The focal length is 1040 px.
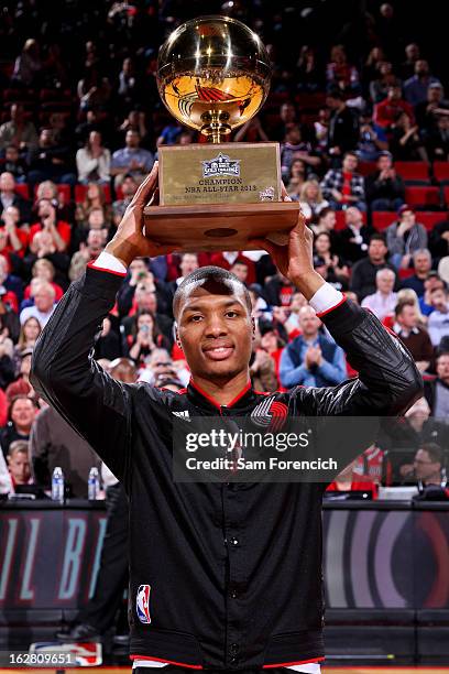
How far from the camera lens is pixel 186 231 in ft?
8.56

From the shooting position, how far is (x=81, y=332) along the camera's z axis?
235 cm

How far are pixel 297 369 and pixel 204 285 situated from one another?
193 inches

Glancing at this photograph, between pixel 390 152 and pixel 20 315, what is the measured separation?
5529mm

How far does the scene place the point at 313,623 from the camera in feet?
7.60

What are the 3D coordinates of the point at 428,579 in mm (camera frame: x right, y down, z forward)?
(1114, 1324, 5648)

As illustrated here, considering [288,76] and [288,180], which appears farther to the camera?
[288,76]

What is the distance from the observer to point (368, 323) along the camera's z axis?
2.42m

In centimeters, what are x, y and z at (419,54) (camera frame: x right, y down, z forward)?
(275, -398, 1459)

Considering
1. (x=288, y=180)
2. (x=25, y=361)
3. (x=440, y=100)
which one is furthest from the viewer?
(x=440, y=100)

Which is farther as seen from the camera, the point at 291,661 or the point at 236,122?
the point at 236,122

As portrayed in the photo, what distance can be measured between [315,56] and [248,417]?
12.7m

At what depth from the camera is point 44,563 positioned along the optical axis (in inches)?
226

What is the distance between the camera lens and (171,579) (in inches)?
90.7

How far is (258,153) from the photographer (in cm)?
257

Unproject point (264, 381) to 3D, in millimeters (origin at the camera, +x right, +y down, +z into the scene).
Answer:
(276, 307, 7125)

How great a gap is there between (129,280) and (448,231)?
3.19 metres

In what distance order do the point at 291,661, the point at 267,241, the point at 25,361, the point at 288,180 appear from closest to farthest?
the point at 291,661
the point at 267,241
the point at 25,361
the point at 288,180

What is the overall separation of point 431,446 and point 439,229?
4.05m

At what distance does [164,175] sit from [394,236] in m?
7.62

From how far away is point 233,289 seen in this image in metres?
2.52

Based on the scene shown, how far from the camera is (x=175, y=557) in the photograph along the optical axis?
7.61 ft

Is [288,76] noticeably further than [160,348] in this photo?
Yes
